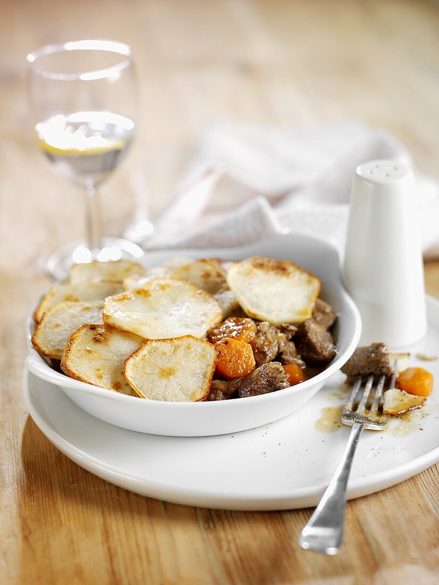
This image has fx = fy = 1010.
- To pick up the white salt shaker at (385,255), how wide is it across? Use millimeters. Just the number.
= 42
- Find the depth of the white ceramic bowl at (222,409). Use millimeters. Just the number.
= 480
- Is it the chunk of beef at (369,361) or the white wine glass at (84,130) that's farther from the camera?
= white wine glass
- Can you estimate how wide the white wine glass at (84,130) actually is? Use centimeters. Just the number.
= 7
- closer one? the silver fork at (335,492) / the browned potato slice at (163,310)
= silver fork
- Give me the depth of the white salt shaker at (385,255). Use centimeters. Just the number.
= 56
